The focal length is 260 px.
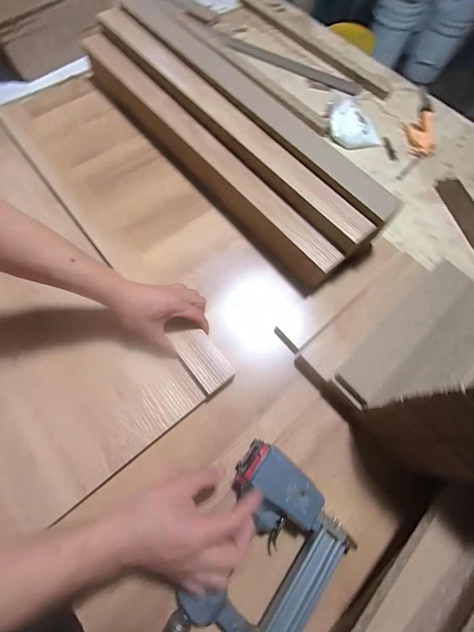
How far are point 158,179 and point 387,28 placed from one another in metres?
2.079

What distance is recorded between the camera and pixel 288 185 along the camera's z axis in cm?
45.0

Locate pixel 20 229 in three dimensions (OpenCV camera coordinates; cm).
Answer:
(-23.0, -9.2, 28.1)

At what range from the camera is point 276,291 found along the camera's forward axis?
0.480m

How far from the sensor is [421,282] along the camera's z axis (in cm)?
45.9

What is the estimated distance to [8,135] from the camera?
55.2cm

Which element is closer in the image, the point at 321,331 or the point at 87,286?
the point at 87,286

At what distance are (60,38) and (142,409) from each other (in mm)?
881

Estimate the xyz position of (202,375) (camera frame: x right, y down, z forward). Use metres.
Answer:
(-0.053, 0.090, 0.401)

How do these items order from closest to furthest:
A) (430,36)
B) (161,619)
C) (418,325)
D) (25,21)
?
(161,619) → (418,325) → (25,21) → (430,36)

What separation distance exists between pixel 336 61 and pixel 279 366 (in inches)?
33.25

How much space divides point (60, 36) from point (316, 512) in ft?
3.568

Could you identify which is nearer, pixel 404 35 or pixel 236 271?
pixel 236 271

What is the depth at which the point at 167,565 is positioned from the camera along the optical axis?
0.255 m

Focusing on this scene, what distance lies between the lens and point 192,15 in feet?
2.539

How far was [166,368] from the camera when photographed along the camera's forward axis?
417mm

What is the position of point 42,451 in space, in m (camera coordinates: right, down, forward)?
(-0.269, 0.187, 0.365)

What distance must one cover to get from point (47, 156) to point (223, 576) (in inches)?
30.31

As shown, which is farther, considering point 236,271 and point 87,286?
point 236,271

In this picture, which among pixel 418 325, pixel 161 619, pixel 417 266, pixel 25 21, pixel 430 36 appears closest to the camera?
pixel 161 619

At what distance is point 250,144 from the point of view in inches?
19.03

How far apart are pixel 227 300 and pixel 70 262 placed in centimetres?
24.4

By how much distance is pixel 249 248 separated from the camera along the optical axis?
1.702 feet
